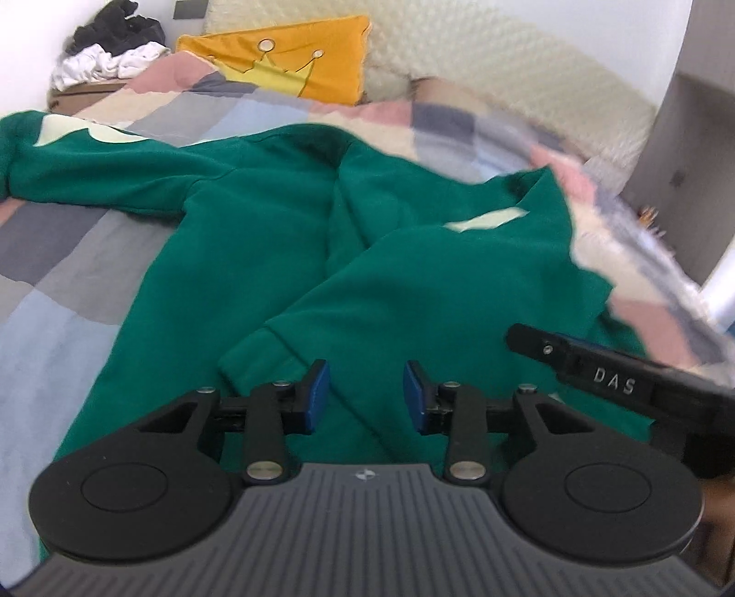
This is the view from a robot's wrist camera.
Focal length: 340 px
How far does the camera sit from pixel [596, 161]? Use a full sentence.
Seen from the camera, pixel [596, 161] lies at a depth of 105.7 centimetres.

I'd like to know how much farther pixel [606, 175] is than pixel [122, 107] from where the camera is. Use a full sentence.
Depth-wise, pixel [606, 175] exceeds pixel [122, 107] by 57.4 centimetres.

What's the straight distance from pixel [606, 175] over to pixel [600, 105]? Use a full sentence.
distance from pixel [606, 175] to pixel [600, 105] is roughly 29.3 centimetres

What's the depth of pixel [600, 105] in this frame? Use a full sentence.
Seen from the camera, pixel [600, 105] lies at a depth of 93.1 centimetres.

Given pixel [178, 509] and pixel [645, 147], return the one farther from the camera. Use a full sentence.
As for pixel [178, 509] and pixel [645, 147], the farther away is pixel [645, 147].

Tell me the distance from the viewpoint to pixel [291, 214]. Use a full sentence.
Pixel [291, 214] is at a depth of 31.5 centimetres.

Measure pixel [645, 147] to pixel [122, 107], straight line. Use a full sentence.
The distance separating pixel [645, 147] and pixel [122, 107] is roughly 178.6 centimetres.

